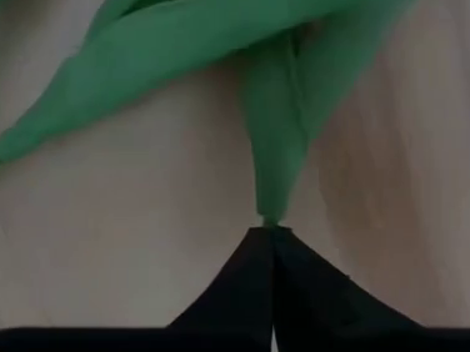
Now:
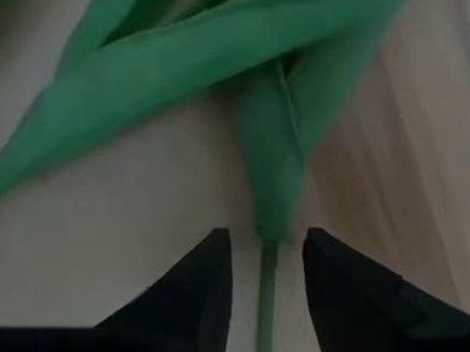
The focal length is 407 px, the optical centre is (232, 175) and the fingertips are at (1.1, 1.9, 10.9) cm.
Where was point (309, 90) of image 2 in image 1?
[316, 71]
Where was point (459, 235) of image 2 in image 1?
[441, 228]
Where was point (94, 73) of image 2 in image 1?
[121, 42]
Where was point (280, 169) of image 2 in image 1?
[284, 147]
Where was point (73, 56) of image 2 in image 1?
[103, 21]
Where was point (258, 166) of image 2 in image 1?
[264, 143]
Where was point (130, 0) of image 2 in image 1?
out of view
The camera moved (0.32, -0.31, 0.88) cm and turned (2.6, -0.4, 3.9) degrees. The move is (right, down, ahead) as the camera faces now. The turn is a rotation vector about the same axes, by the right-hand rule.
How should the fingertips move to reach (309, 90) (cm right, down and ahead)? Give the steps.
Match in image 1: (316, 71)
Lens distortion: small
With the camera's turn undone = (316, 71) rotated by (-2.6, 0.4, -3.9) degrees = (311, 85)
Parallax in y = 85 − 90 = -5 px, too small to triangulate
Depth by eye ≈ 10.4 cm
Right of the camera = (x − centre x) × depth ÷ focal length = (309 − 232) × 10.4 ÷ 407 = 2.0 cm
Down from the camera = (y − centre y) × depth ÷ focal length = (90 − 175) × 10.4 ÷ 407 = -2.2 cm
Offset = (right, down, depth) − fingertips = (2.0, -2.2, 10.4) − (1.1, 1.9, 10.9) = (0.9, -4.1, -0.5) cm
Is that point where the fingertips would close? no
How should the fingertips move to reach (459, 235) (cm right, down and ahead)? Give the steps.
Match in image 1: (441, 228)
Lens distortion: small
With the camera's turn undone = (441, 228) rotated by (-2.6, 0.4, -3.9) degrees = (450, 232)
Parallax in x = 450 − 459 = -9 px, too small to triangulate
Depth by eye ≈ 13.1 cm
Right of the camera = (x − centre x) × depth ÷ focal length = (459 − 232) × 13.1 ÷ 407 = 7.3 cm
Down from the camera = (y − centre y) × depth ÷ focal length = (235 − 175) × 13.1 ÷ 407 = 1.9 cm
Offset = (right, down, depth) − fingertips = (7.3, 1.9, 13.1) − (1.1, 1.9, 10.9) = (6.2, 0.0, 2.2) cm
Is that point where the fingertips would close? no
